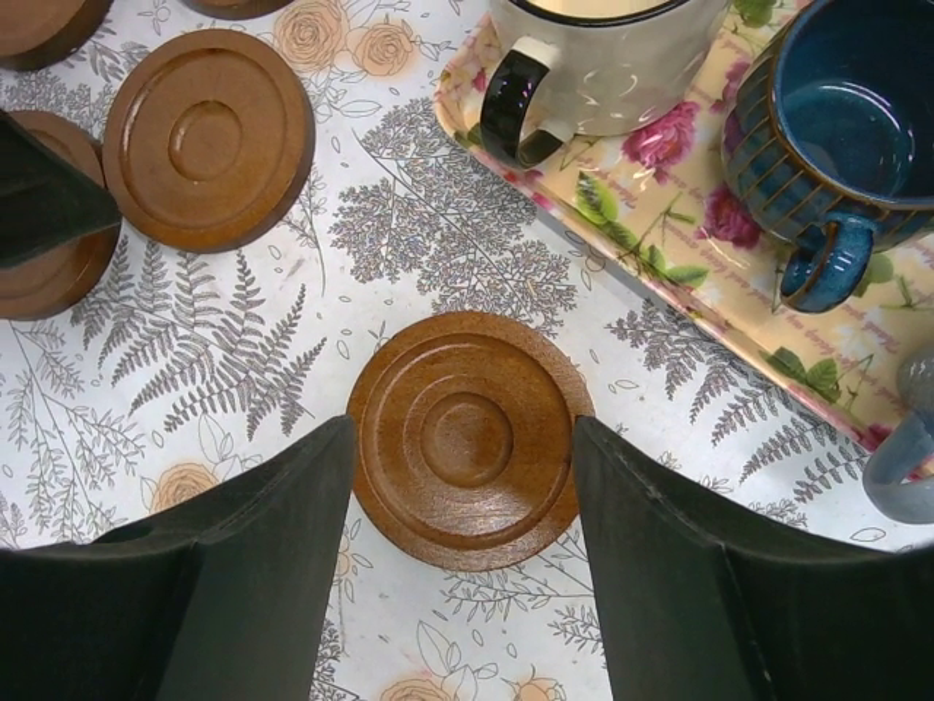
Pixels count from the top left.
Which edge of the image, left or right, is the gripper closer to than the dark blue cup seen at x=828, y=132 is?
Left
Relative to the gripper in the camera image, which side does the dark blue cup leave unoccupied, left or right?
Left
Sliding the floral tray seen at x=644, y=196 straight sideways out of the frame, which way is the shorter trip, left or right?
Right
